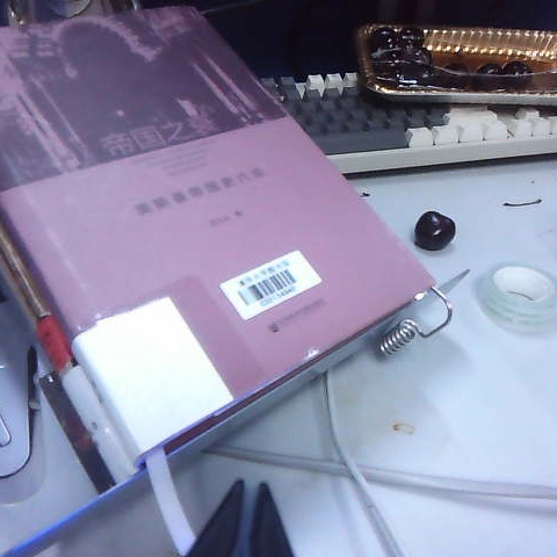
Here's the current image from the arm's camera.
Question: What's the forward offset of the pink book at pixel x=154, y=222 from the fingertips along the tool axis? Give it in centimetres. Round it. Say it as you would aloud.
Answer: Thirteen centimetres

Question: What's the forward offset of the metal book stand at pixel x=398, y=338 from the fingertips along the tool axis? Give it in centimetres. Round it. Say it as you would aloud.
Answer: Sixteen centimetres

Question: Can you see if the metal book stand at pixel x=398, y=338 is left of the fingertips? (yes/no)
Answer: No

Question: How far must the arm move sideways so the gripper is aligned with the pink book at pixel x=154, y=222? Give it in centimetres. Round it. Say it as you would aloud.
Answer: Five centimetres to the left

